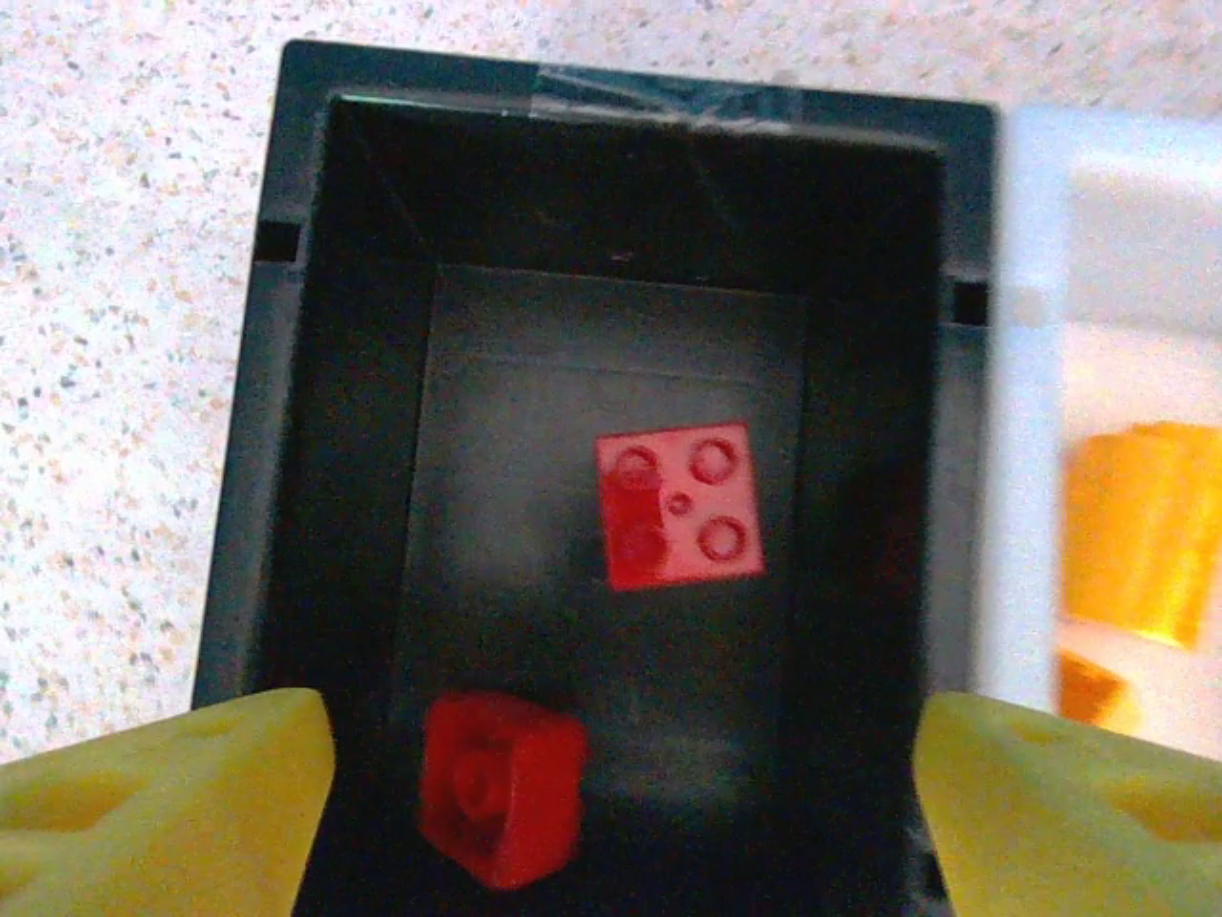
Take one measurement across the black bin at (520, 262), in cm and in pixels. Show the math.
Physical span ≈ 11.0 cm
Opposite edges: (229, 464), (929, 542)
Span in pixels = √((929 - 229)² + (542 - 464)²) = 704 px
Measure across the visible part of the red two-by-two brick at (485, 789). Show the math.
Physical span ≈ 3.3 cm
Opposite edges: (421, 783), (579, 800)
Span in pixels = √((579 - 421)² + (800 - 783)²) = 159 px
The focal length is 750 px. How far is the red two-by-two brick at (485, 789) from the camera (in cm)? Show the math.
Depth = focal length × physical span / span in pixels = 750 × 3.3 / 159 = 15.6 cm
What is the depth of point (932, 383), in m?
0.12
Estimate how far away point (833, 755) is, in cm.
14.5
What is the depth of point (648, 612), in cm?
18.7
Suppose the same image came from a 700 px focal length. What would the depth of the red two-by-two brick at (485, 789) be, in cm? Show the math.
Depth = focal length × physical span / span in pixels = 700 × 3.3 / 159 = 14.5 cm
